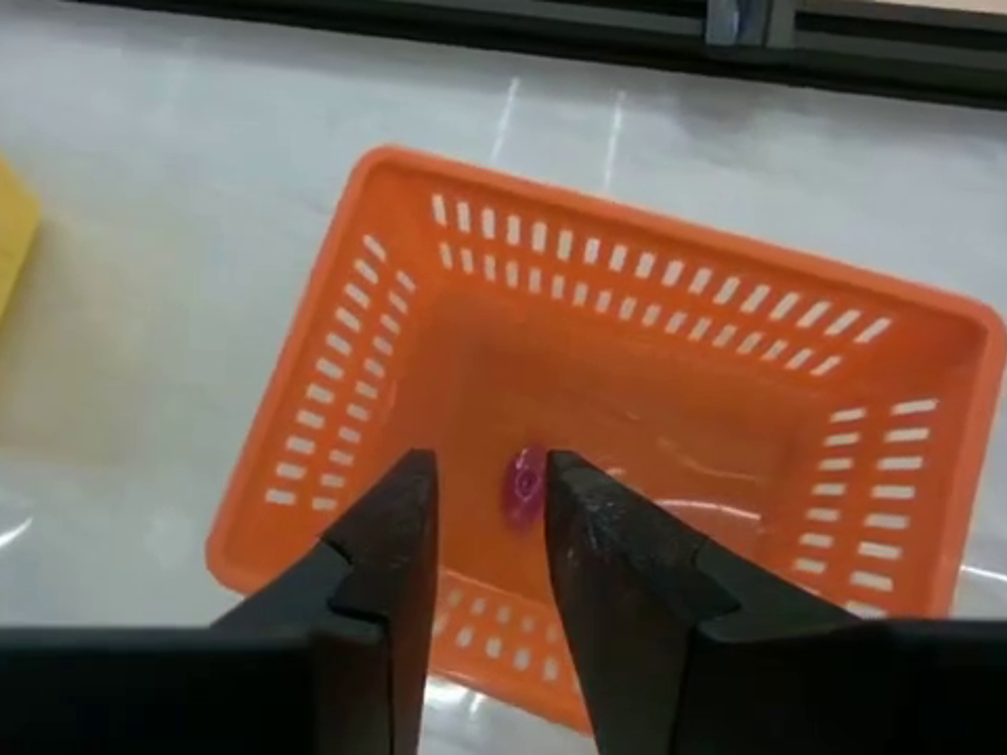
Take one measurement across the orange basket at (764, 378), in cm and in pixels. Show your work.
True size: about 15.3 cm
Opposite edges: (272, 375), (958, 564)
Size in the image = sqrt((958 - 272)^2 + (564 - 375)^2) = 712 px
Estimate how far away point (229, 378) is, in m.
0.226
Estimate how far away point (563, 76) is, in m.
0.235
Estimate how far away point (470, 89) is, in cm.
23.8
